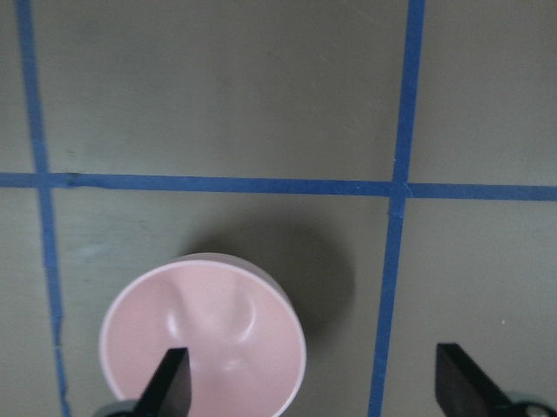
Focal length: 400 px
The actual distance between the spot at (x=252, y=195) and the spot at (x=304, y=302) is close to 0.08 m.
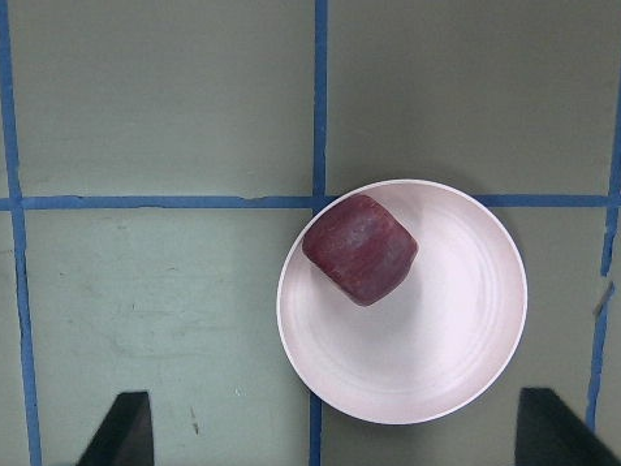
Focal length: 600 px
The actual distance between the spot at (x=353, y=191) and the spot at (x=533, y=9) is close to 0.20 m.
